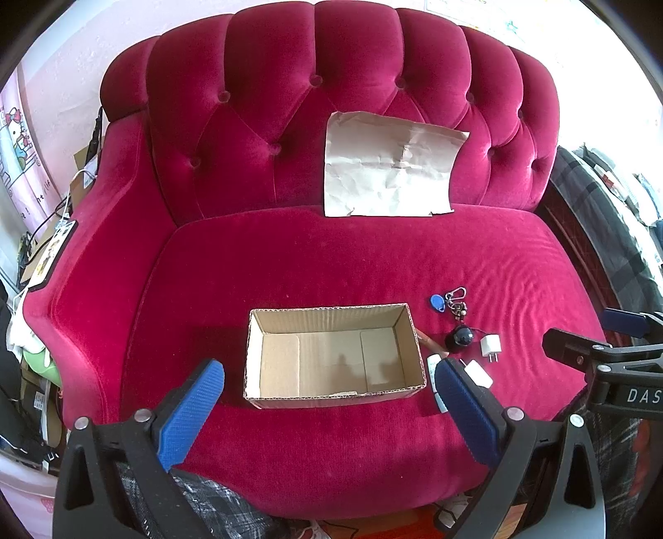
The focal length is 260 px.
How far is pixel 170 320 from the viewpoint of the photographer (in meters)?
0.392

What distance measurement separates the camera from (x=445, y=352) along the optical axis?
14.28 inches

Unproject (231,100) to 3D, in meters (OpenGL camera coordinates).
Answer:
(-0.192, 0.357, -0.389)

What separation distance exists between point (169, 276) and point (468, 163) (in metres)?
0.725

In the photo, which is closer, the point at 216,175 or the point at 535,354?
the point at 535,354

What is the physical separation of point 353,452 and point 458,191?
611 mm

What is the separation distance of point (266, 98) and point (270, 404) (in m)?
0.529

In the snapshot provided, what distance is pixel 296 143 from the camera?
1.533ft

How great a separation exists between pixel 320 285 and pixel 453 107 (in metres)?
0.486

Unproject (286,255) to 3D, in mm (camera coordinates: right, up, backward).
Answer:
(-76, 44, -475)

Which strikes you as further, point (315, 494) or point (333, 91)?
point (333, 91)

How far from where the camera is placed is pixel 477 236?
1.688 ft

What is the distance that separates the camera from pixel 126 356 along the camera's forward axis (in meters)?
0.342

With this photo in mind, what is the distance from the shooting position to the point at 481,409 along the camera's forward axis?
64mm

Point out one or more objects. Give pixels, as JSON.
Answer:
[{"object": "sofa", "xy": [103, 256]}]

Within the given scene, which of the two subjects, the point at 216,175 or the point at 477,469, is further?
the point at 216,175

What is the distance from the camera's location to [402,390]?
28.9cm

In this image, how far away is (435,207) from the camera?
55.3 centimetres
